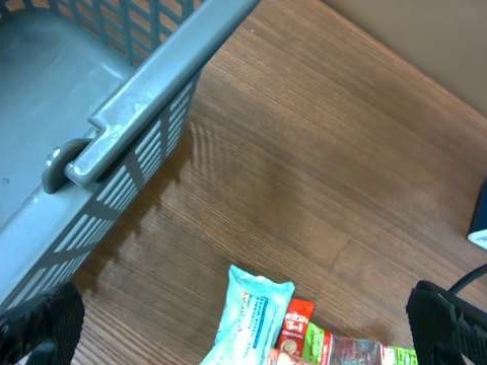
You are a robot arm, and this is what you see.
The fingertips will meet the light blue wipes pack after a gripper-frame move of 0.006 metres right, 0.214 metres down and 0.187 metres forward.
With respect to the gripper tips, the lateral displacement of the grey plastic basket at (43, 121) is 0.223 metres left.
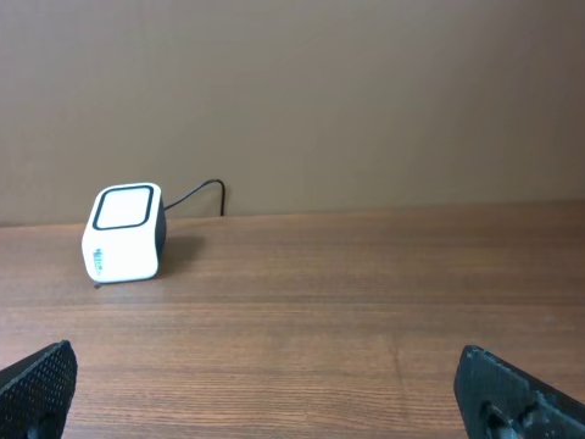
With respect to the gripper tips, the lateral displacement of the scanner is 0.168 metres left.
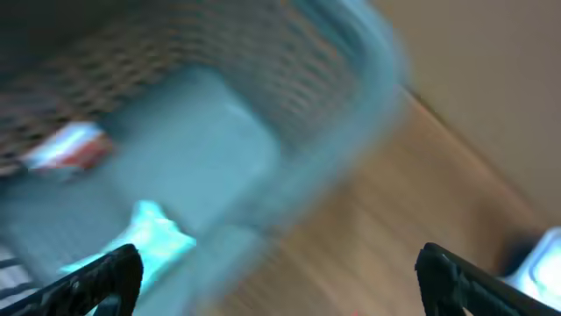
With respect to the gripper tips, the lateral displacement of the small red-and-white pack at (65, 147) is 0.273 metres left.
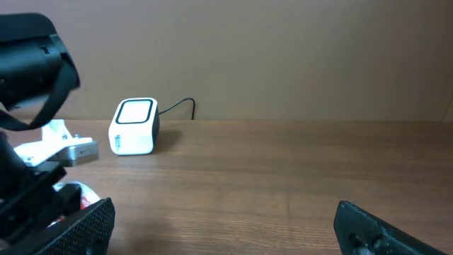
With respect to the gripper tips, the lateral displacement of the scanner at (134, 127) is 0.186 metres left.
